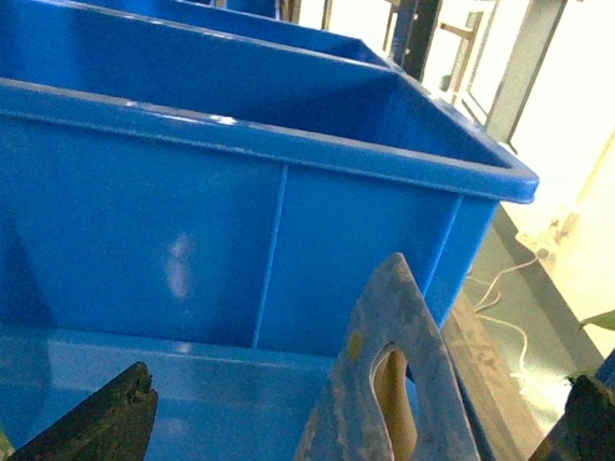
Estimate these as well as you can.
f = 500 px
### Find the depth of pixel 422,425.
About 135 mm

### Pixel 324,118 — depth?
About 599 mm

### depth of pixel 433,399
About 136 mm

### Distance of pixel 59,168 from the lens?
About 264 mm

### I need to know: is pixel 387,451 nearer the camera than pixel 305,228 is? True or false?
True

